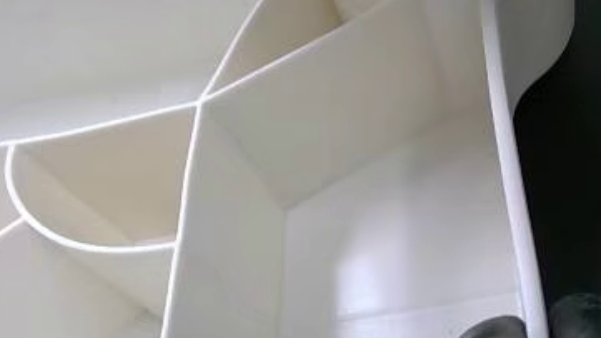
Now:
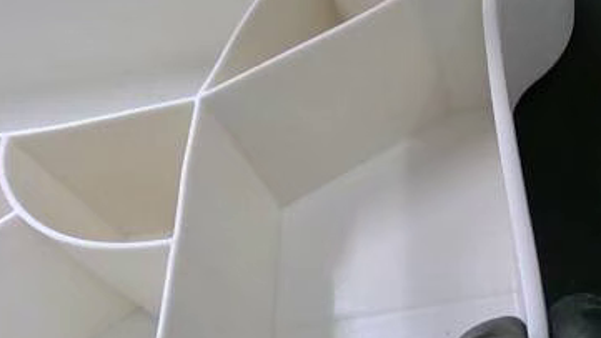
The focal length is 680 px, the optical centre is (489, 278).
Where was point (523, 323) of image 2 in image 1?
on the gripper
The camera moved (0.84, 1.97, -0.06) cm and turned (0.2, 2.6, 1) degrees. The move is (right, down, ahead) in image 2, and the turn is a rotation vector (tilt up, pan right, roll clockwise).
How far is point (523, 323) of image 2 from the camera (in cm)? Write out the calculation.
Same point in image 1: it moves with the camera, so can't triangulate
Depth by eye: about 9.1 cm
